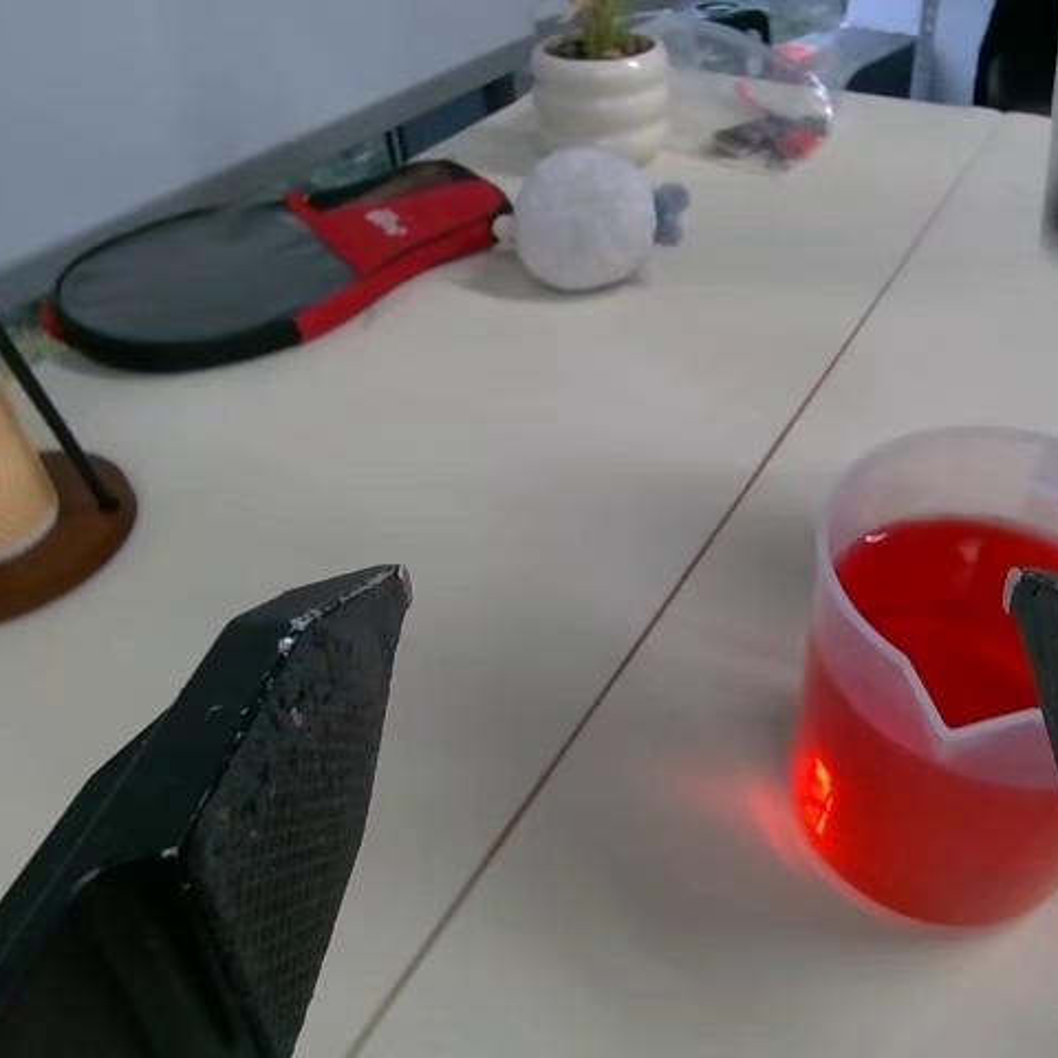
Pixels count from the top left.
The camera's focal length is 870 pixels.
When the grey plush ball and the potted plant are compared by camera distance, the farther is the potted plant.
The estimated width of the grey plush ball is 75 mm.
